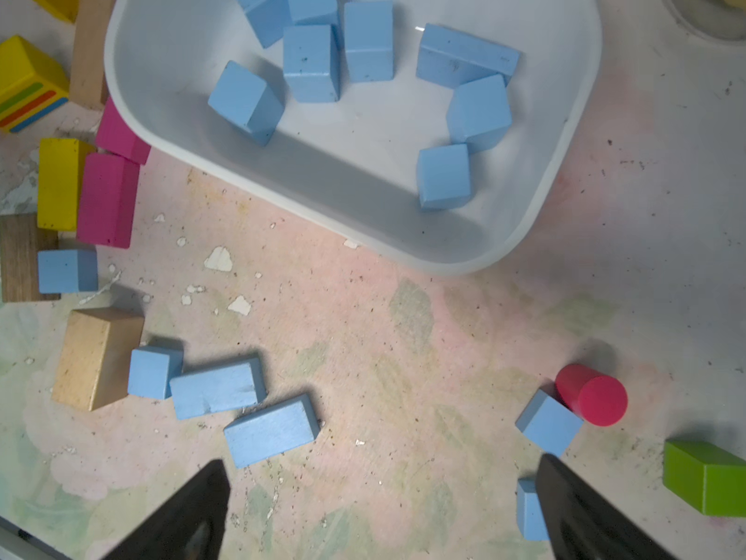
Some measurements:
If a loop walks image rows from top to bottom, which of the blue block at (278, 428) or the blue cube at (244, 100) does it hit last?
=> the blue block
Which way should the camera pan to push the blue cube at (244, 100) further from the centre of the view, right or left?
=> right
